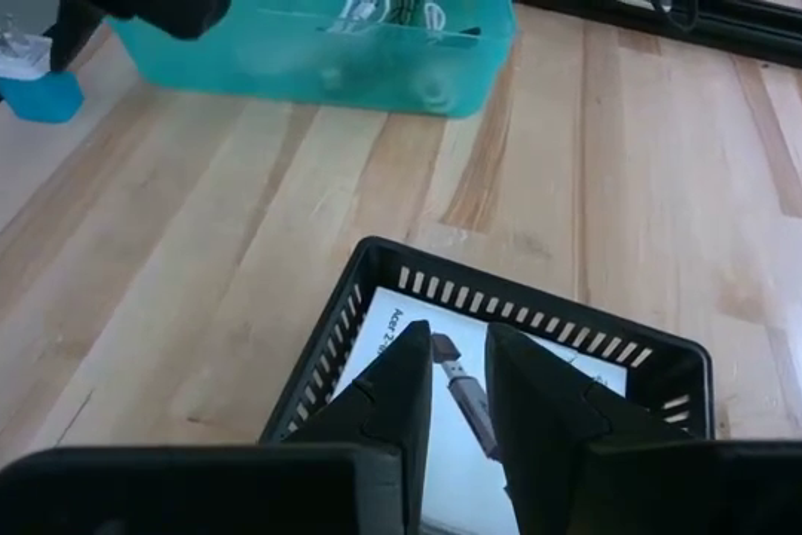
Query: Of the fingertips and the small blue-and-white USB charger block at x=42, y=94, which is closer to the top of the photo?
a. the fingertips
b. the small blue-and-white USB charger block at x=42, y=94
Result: b. the small blue-and-white USB charger block at x=42, y=94
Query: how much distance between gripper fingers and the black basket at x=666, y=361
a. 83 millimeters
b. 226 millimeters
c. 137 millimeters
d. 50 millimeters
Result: c. 137 millimeters
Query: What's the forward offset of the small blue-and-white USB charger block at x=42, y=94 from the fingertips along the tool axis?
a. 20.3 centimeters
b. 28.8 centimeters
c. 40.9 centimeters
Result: a. 20.3 centimeters
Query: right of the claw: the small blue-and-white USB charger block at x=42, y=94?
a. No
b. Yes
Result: a. No
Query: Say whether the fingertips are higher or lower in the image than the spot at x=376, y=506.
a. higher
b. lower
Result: a. higher
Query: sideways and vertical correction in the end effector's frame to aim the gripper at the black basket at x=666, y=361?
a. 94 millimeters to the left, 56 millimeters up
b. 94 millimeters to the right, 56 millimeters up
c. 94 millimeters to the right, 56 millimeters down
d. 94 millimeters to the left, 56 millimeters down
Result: c. 94 millimeters to the right, 56 millimeters down
